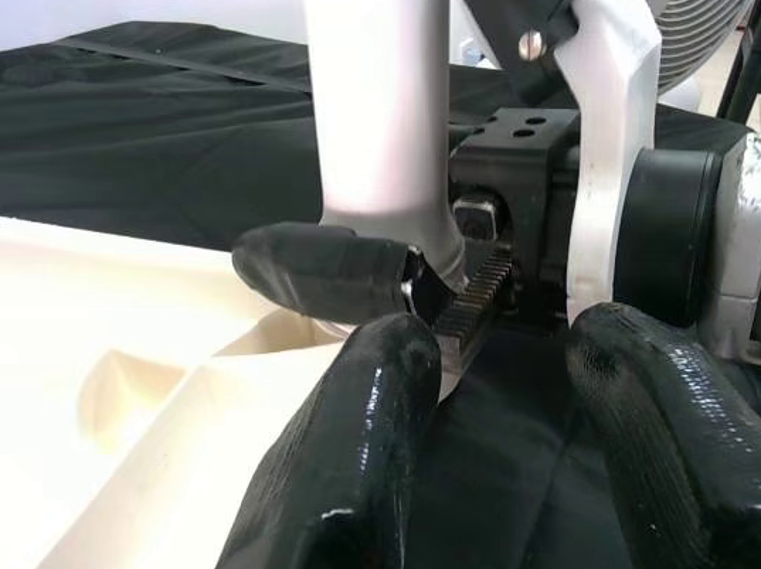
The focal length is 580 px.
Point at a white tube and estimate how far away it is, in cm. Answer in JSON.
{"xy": [376, 12], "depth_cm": 14.2}
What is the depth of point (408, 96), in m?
0.151
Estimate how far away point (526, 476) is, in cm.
19.5
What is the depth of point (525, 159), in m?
0.140
